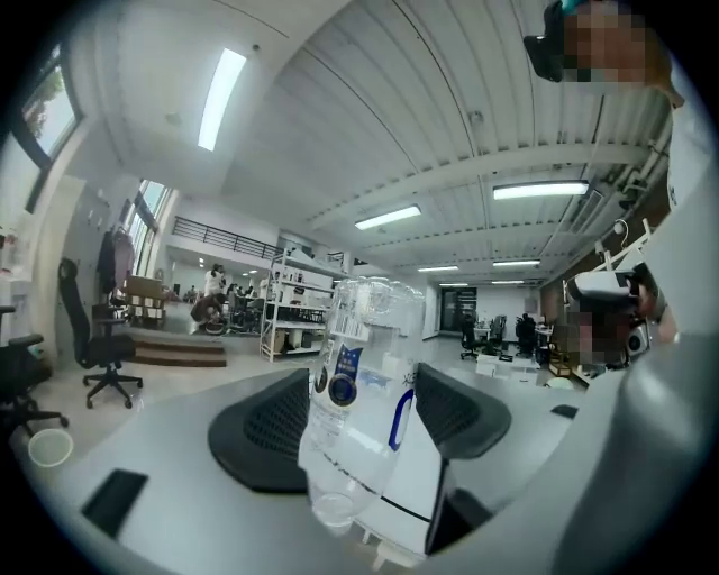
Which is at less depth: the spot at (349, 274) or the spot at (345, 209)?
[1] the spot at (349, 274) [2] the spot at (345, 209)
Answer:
2
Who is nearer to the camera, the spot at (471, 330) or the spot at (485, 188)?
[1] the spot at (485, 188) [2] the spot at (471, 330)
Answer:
1
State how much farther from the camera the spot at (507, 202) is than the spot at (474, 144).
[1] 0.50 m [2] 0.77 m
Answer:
2
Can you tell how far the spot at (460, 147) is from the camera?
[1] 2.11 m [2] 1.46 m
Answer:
2
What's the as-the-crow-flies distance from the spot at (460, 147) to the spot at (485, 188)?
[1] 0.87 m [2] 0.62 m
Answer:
1
